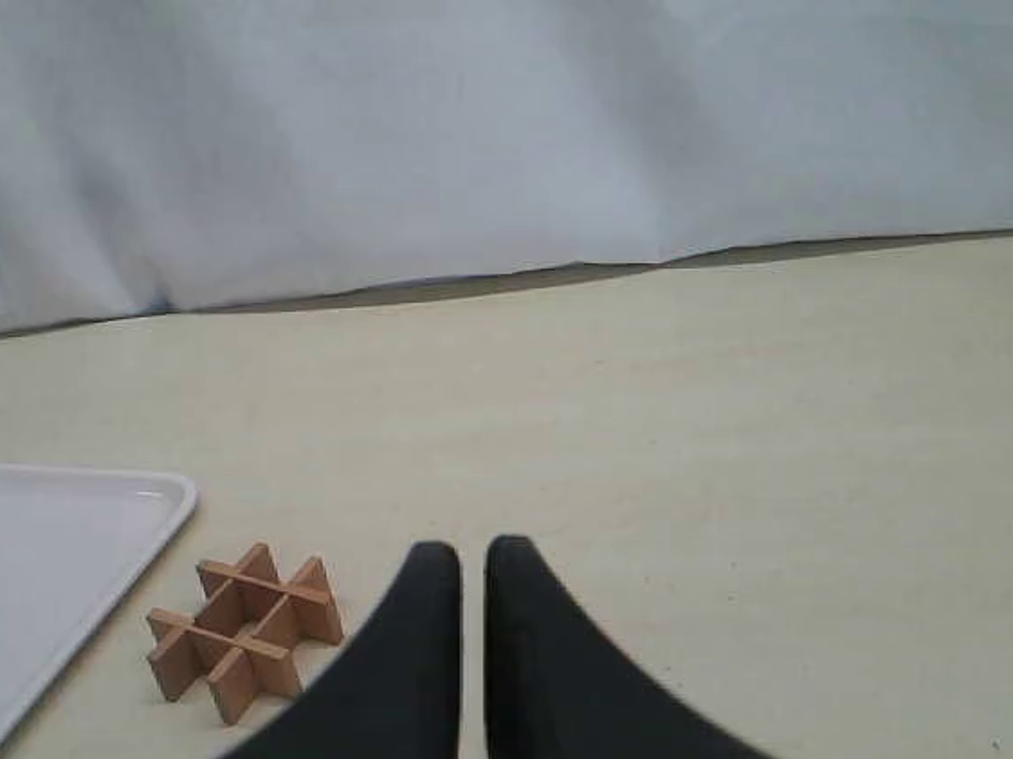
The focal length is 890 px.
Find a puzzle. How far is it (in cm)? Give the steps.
Pixel: (237, 644)
Edges: (154, 671), (330, 591)
Size in pixels = sqrt((330 - 154)^2 + (671 - 591)^2) = 193 px
True size: about 7.8 cm
Depth = focal length * true size / size in pixels = 890 * 7.8 / 193 = 36.0 cm
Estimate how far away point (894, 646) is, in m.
0.348
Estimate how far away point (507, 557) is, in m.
0.109
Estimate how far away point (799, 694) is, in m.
0.334
